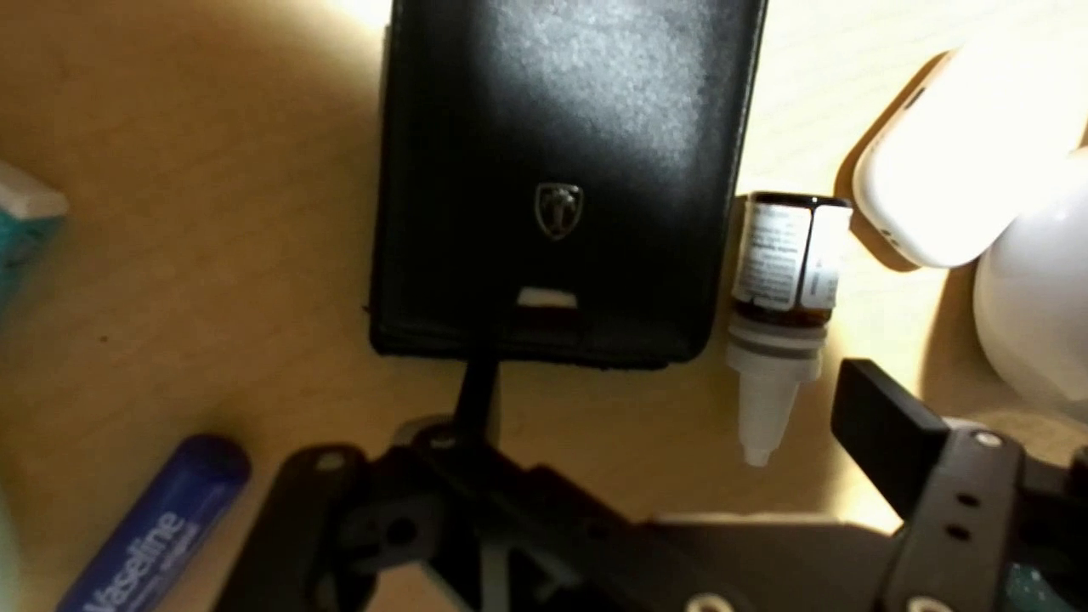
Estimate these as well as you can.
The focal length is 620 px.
### Is the black wallet's pixel column index in the image higher than the small dropper bottle located at x=795, y=222's?
A. no B. yes
A. no

### If the black wallet and the small dropper bottle located at x=795, y=222 swapped places, on which side of the small dropper bottle located at x=795, y=222 would the black wallet then be in the image, right or left?
A. left B. right
B. right

